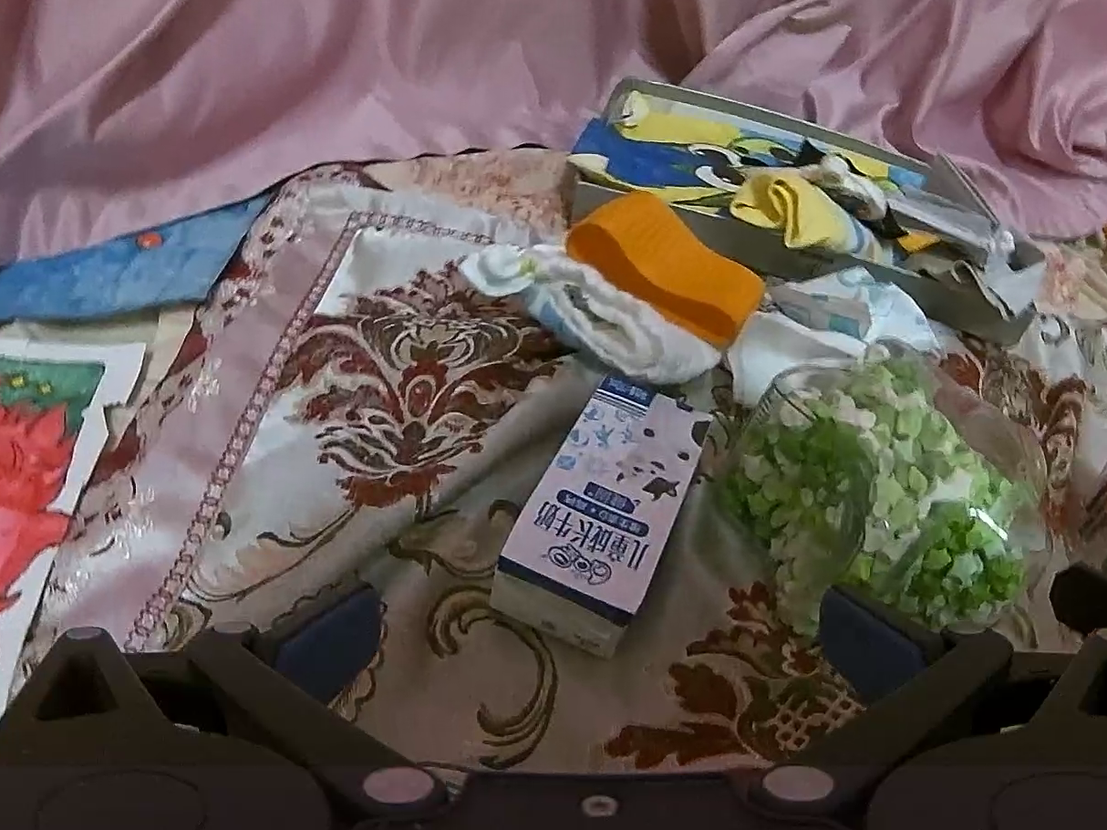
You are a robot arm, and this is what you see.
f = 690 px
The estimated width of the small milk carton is 5.3 cm.
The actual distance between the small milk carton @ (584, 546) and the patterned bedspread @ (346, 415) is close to 12.8 cm.
